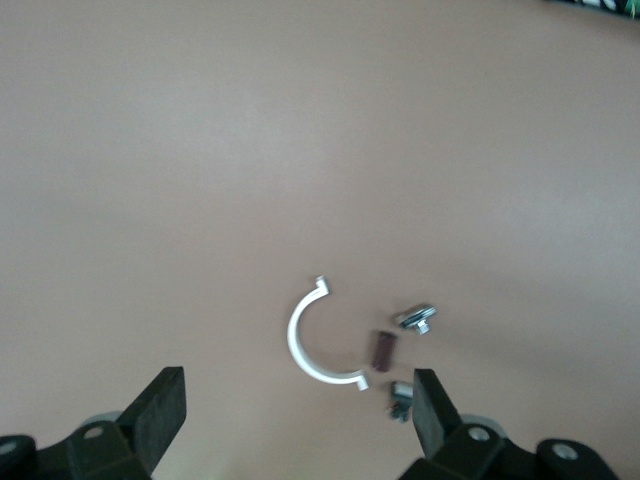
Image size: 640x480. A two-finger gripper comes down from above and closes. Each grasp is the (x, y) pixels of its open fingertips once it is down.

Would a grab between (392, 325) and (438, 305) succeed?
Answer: Yes

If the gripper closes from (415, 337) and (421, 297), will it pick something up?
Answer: Yes

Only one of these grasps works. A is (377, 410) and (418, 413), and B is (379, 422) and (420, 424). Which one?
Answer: A

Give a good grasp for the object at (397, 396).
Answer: [[386, 399], [411, 401]]

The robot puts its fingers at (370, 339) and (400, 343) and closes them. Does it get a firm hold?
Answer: Yes

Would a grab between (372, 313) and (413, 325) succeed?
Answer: No

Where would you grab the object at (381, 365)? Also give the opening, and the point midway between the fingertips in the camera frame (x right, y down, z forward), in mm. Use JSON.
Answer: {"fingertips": [[369, 346], [396, 352]], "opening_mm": 45, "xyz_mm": [99, 174, 641]}

